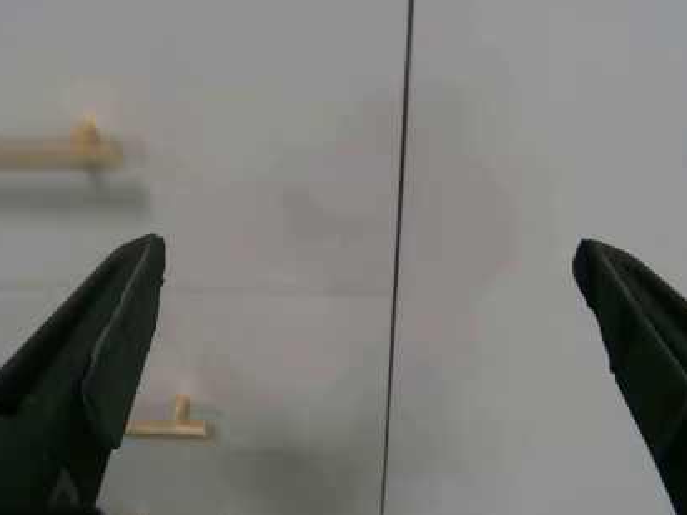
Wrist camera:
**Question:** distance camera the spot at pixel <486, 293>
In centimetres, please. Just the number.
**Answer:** 32.7

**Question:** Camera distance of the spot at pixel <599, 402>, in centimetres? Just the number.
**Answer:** 40.4

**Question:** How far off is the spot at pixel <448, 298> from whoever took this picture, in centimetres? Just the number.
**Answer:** 32.9

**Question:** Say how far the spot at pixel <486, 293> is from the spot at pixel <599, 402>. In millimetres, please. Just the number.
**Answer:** 155

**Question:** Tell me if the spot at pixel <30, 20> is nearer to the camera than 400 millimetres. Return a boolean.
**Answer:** True

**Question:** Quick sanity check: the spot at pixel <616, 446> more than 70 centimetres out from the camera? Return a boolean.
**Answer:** False

